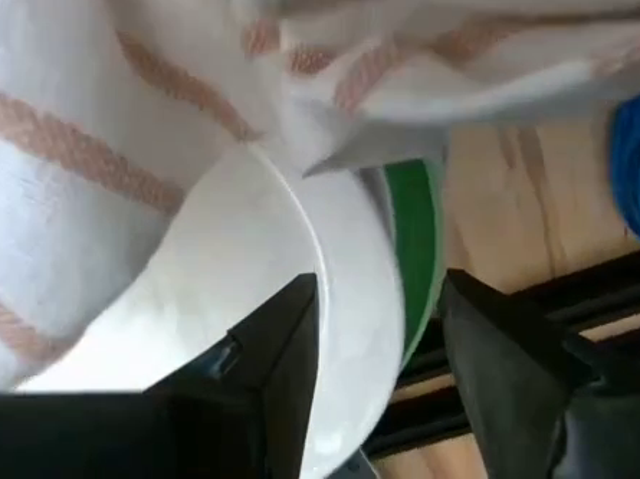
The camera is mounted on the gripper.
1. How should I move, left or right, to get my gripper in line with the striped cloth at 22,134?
left
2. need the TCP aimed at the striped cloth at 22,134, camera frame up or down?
up
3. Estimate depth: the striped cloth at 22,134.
3 in
